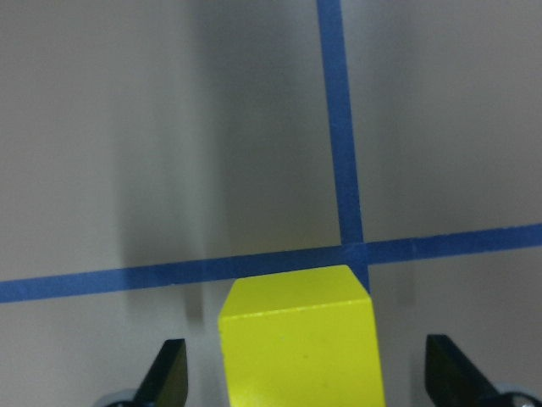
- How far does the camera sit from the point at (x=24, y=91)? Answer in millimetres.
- approximately 170 mm
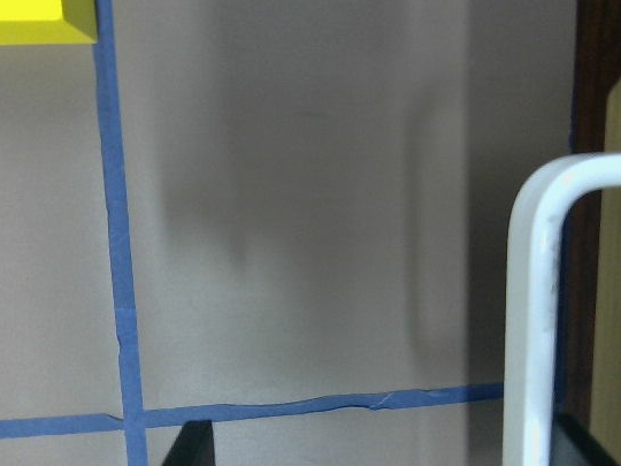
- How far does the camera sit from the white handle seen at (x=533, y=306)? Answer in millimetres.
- approximately 138 mm
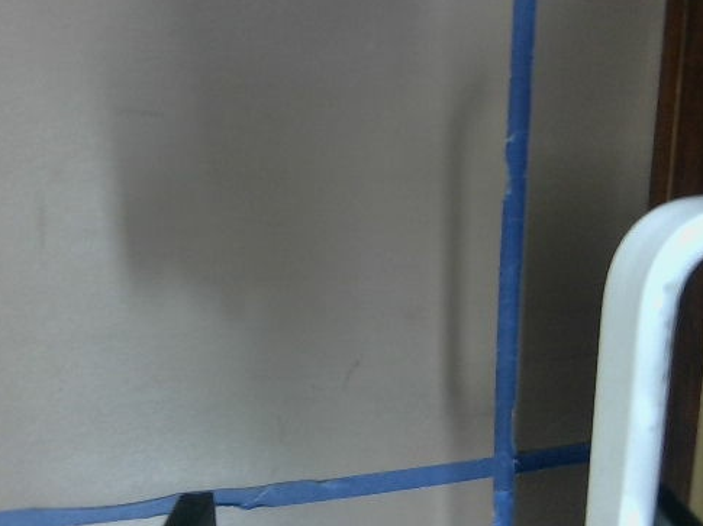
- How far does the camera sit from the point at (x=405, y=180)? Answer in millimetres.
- approximately 267 mm
